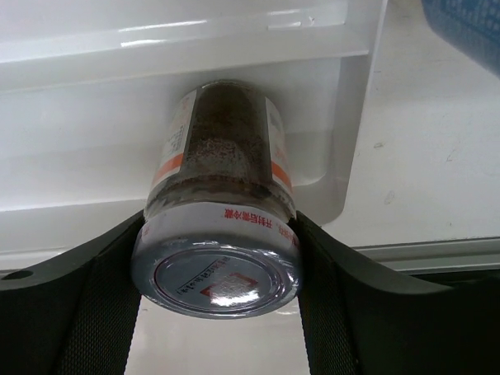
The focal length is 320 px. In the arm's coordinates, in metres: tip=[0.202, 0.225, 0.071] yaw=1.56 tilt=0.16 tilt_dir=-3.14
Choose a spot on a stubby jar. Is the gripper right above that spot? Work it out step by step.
Stubby jar: at (219, 152)
Going straight down, the gripper lands at: (222, 218)
Offset right in the image ≈ 0.000 m
Offset up in the image ≈ 0.037 m
Image right, in the arm's axes = (cos(yaw), sin(yaw)) = (cos(1.56), sin(1.56)) = (0.011, 1.000)
Image up, in the arm's axes = (-sin(yaw), cos(yaw)) = (-1.000, 0.011)
Move = offset right × image right + offset up × image up = 0.000 × (0.011, 1.000) + 0.037 × (-1.000, 0.011) = (-0.037, 0.000) m
Target = tip + move = (0.202, 0.225) + (-0.037, 0.000) = (0.165, 0.225) m
Length of the move = √((-0.037)² + 0.000²) = 0.037 m
Lined up (within 0.02 m)? 0.037 ≥ 0.02, so no
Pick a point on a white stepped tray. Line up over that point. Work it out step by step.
White stepped tray: at (71, 86)
Going straight down, the gripper lands at: (222, 218)
Offset right in the image ≈ -0.079 m
Offset up in the image ≈ 0.038 m
Image right, in the arm's axes = (cos(yaw), sin(yaw)) = (cos(1.56), sin(1.56)) = (0.011, 1.000)
Image up, in the arm's axes = (-sin(yaw), cos(yaw)) = (-1.000, 0.011)
Move = offset right × image right + offset up × image up = -0.079 × (0.011, 1.000) + 0.038 × (-1.000, 0.011) = (-0.039, -0.079) m
Target = tip + move = (0.202, 0.225) + (-0.039, -0.079) = (0.163, 0.146) m
Length of the move = √((-0.039)² + (-0.079)²) = 0.088 m
Already lined up (within 0.02 m)? 0.088 ≥ 0.02, so no
